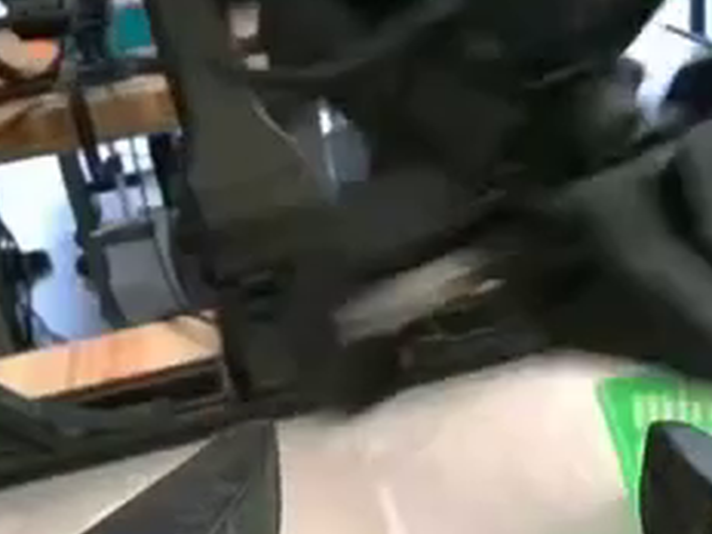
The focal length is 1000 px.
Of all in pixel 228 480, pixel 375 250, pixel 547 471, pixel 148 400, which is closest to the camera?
pixel 228 480

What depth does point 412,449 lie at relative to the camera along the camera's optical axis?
55.2 cm

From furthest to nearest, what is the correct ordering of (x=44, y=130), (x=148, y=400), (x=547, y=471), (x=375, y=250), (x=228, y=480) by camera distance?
(x=44, y=130) → (x=148, y=400) → (x=547, y=471) → (x=375, y=250) → (x=228, y=480)

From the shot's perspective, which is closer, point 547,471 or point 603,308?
point 603,308

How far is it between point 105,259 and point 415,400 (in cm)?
232.4

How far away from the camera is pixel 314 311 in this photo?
23.2cm

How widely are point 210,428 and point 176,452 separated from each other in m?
0.024

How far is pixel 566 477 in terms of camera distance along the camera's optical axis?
1.654 ft

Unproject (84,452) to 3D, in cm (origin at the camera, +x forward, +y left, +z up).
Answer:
(58.7, 15.9, -10.9)

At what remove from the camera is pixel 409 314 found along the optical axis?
24.3 centimetres

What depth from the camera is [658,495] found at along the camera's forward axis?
9.9 centimetres

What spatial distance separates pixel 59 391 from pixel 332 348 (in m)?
0.453

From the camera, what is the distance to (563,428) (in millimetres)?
545

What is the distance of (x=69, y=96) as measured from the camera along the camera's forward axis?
5.065 ft

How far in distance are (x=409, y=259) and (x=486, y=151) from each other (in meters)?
0.039

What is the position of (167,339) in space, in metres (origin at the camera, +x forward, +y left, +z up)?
(0.706, 0.132, -0.051)

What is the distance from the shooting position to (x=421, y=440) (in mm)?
559

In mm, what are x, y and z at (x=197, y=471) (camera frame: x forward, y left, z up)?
(91, 14, -19)

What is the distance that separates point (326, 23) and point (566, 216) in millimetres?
104

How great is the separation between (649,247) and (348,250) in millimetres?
74

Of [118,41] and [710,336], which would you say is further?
[118,41]

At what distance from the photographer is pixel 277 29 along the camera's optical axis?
1.035 feet
